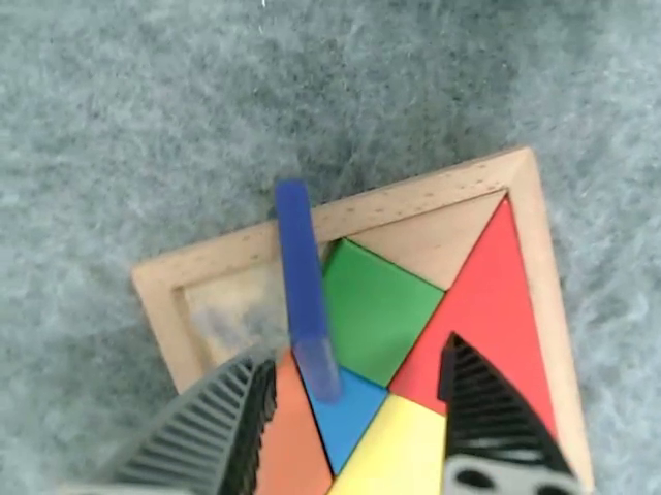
Point column 112, row 236 has a depth from the camera of 132 mm.
The depth of point column 177, row 275 is 127 mm.
Seen from the camera, point column 542, row 434 lies at a depth of 81 mm.
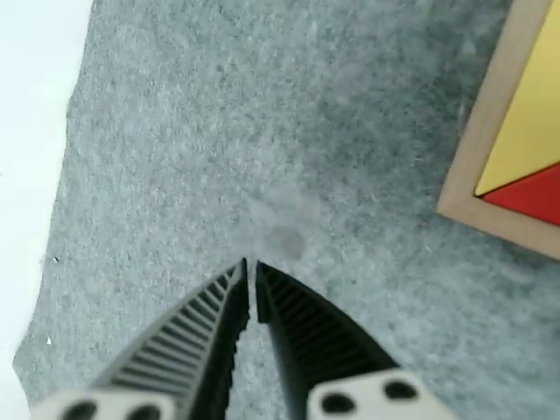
Point column 312, row 102 has a depth from the camera of 178 mm.
The depth of point column 288, row 185 is 185 mm.
Seen from the camera, point column 454, row 266 lies at a depth of 146 mm.
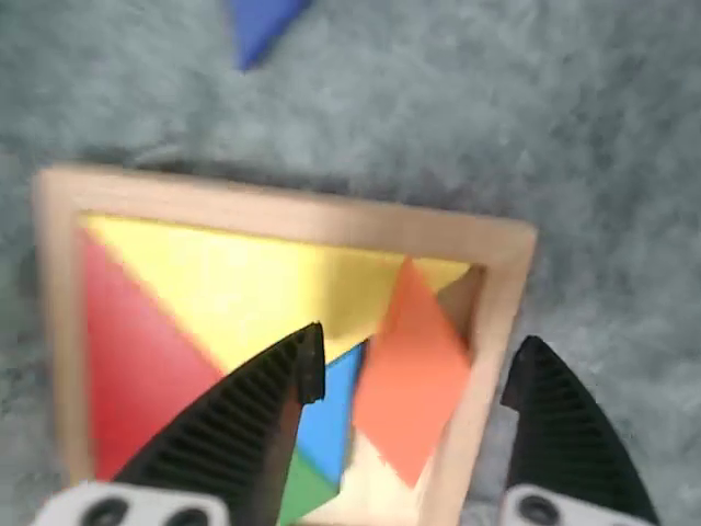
Point column 487, row 221 has a depth from the camera of 122 mm.
The depth of point column 195, row 333 is 145 mm.
Seen from the camera, point column 267, row 284 lies at a depth of 136 mm.
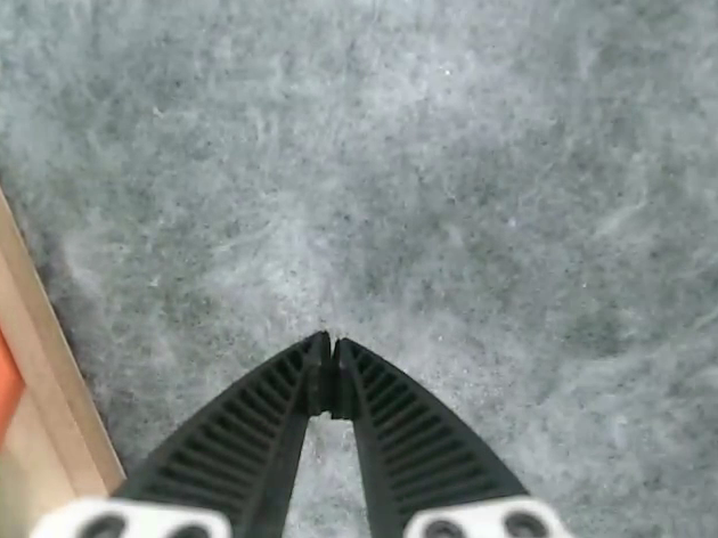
Point column 171, row 495 has a depth from the camera of 79 mm.
The depth of point column 102, row 90 is 135 mm.
Seen from the camera, point column 441, row 253 lies at a depth of 135 mm.
